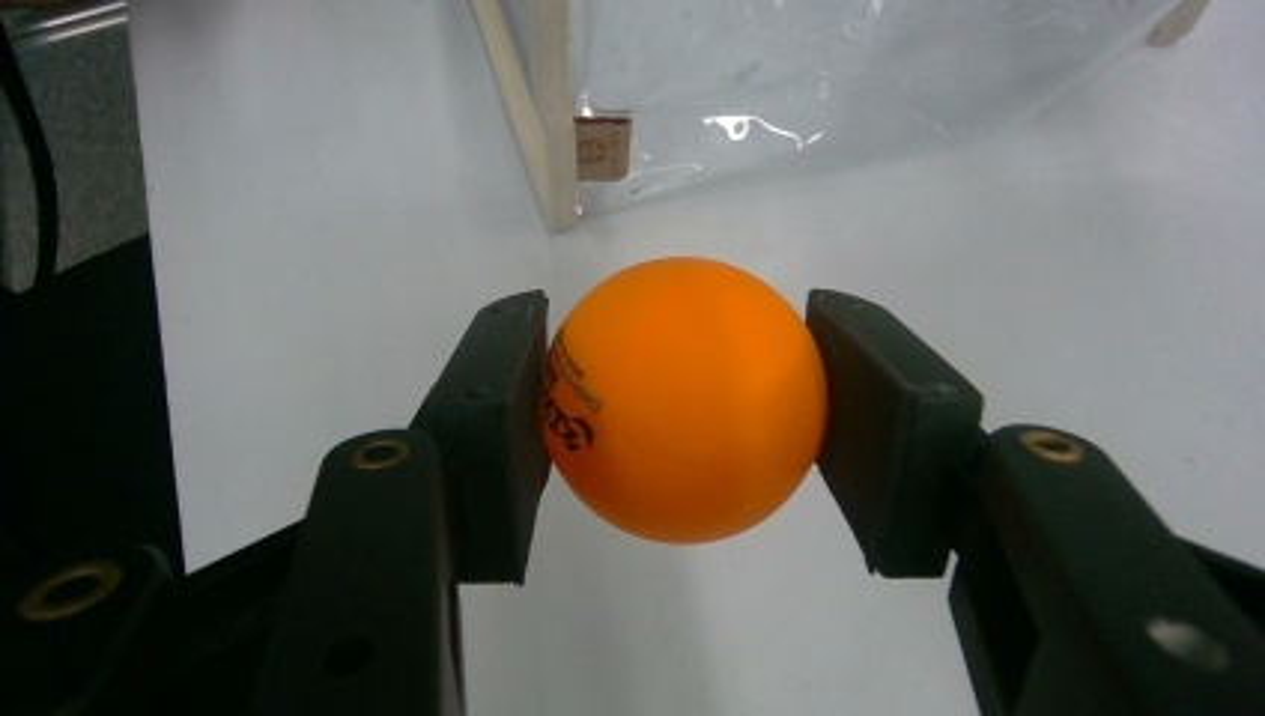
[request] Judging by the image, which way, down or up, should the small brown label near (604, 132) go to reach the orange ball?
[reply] Down.
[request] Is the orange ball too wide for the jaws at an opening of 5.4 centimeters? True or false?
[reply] False.
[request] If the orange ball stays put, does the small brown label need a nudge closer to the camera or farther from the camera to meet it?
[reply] Closer.
